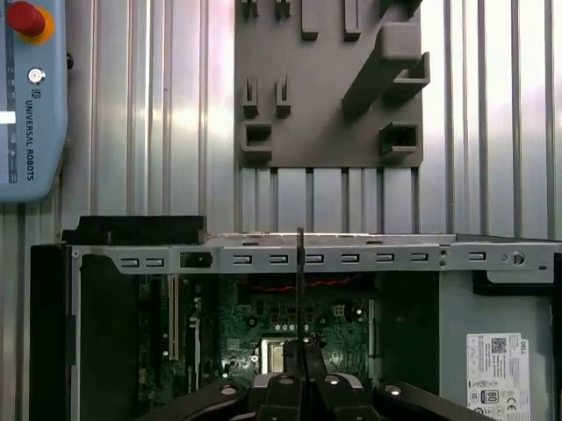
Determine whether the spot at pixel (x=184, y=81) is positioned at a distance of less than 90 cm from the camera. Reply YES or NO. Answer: YES
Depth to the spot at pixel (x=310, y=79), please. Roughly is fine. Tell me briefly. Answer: Somewhere near 38 cm.
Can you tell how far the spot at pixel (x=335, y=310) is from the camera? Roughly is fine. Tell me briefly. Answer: 36 cm or so.
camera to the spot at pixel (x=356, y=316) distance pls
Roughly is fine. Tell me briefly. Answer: It's 37 cm away.
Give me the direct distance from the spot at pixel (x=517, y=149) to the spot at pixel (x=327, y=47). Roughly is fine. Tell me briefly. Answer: Just about 25 cm.
